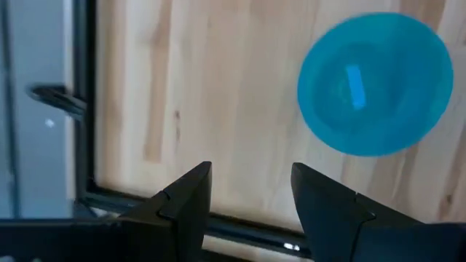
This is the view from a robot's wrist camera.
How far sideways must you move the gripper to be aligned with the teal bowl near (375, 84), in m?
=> right by 0.130m
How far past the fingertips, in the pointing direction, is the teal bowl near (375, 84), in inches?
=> 5.5in
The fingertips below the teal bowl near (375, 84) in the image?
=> yes
